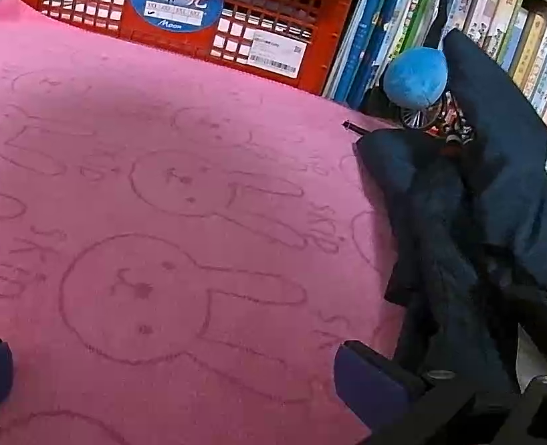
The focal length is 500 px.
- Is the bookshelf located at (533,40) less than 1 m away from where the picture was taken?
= Yes.
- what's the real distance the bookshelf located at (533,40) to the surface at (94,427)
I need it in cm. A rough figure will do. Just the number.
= 66
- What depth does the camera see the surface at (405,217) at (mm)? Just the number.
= 296
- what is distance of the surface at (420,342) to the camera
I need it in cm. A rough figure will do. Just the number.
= 21
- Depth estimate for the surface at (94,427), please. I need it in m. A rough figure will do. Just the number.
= 0.13
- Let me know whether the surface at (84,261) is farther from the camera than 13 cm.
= Yes.
